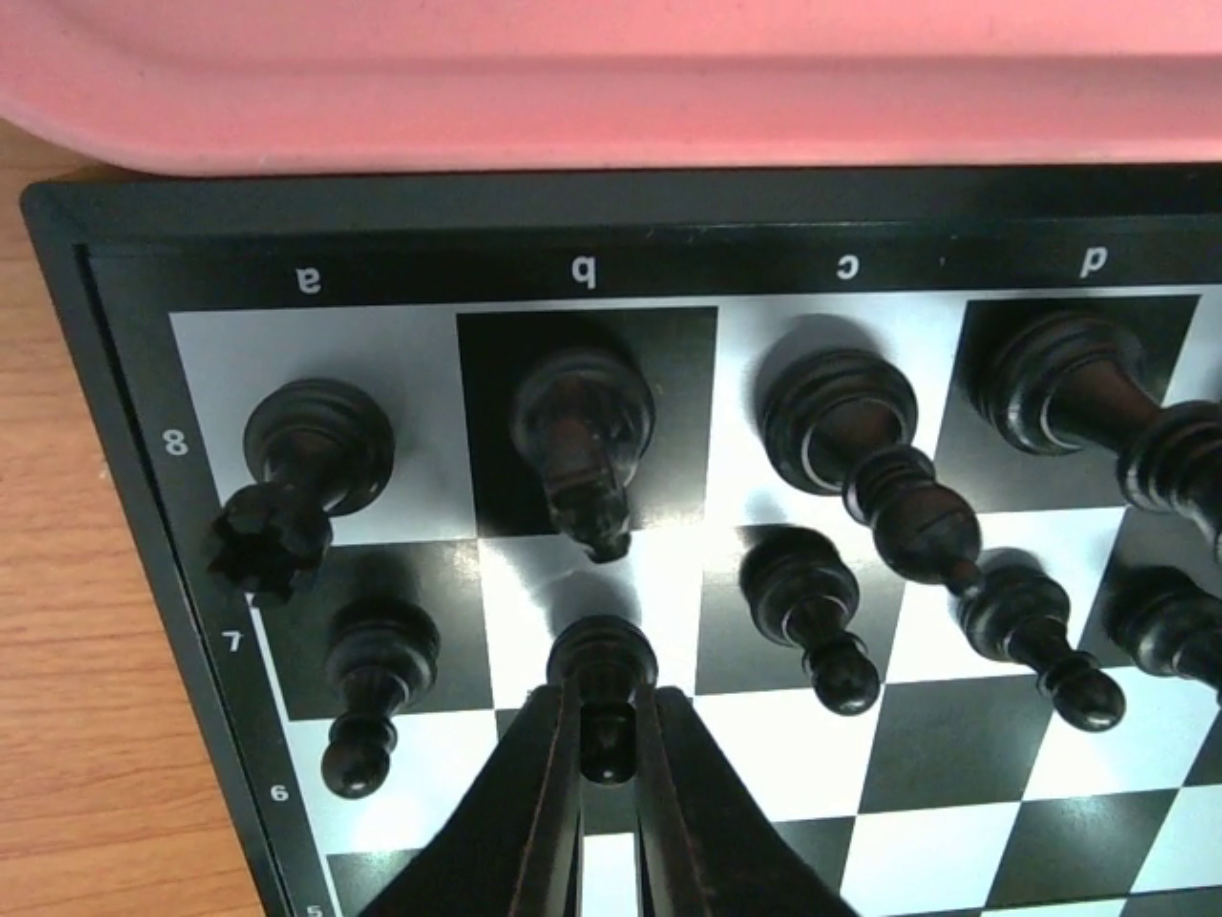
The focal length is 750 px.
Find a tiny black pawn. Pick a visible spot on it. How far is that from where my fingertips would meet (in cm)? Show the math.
Where the fingertips would meet: pixel (609, 731), depth ≈ 9.5 cm
Tiny black pawn: pixel (384, 640), depth ≈ 10.3 cm
Ahead = object depth - fingertip depth = 10.3 - 9.5 = 0.8 cm
Right of the fingertips ≈ -3.1 cm
Down from the fingertips ≈ -1.0 cm
Distance = √(ahead² + right² + down²) = √(0.8² + (-3.1)² + (-1.0)²) = 3.4 cm
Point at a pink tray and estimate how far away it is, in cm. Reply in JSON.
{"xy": [205, 86], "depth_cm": 8.6}
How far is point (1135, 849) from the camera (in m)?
0.147
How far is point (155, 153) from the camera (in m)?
0.079
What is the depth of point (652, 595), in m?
0.109
